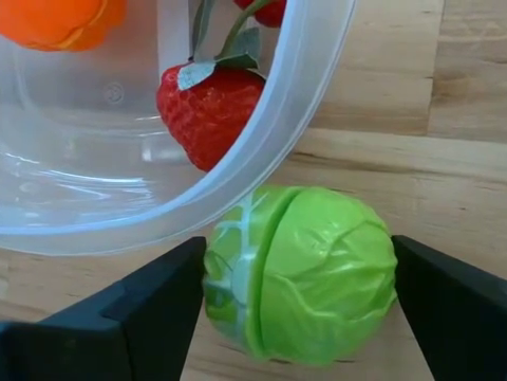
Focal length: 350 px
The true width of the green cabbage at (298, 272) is five centimetres.
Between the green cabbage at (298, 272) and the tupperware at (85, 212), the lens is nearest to the green cabbage.
